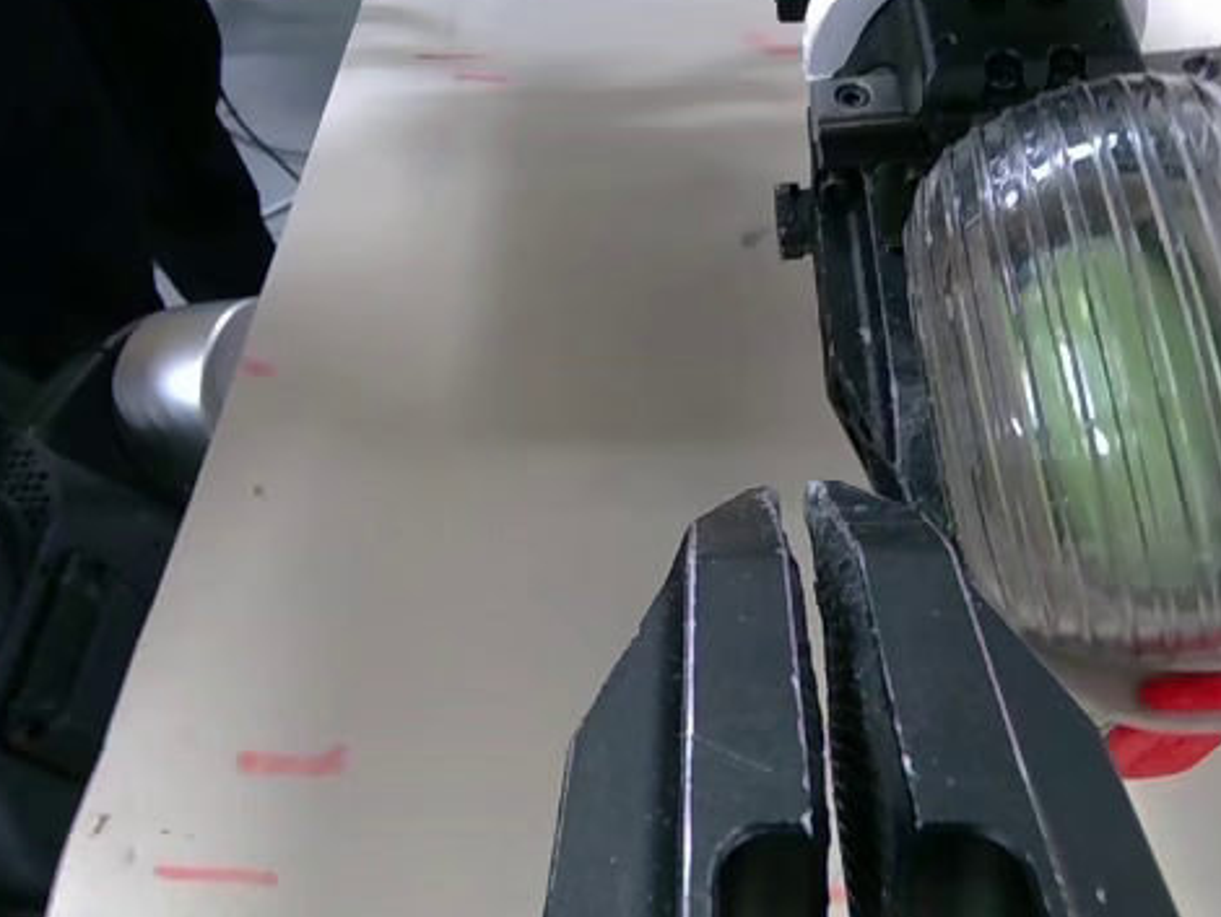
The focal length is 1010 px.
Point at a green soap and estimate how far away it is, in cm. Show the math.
Position in the image: (1123, 458)
Edge pixels: (1083, 249), (1181, 588)
Apparent span = √((1181 − 1083)² + (588 − 249)²) = 353 px
Physical span ≈ 3.6 cm
Distance from the camera = focal length × physical span / apparent span = 1010 × 3.6 / 353 = 10.3 cm
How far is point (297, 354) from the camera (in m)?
0.239
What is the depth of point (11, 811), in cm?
27.8
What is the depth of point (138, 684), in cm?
19.7
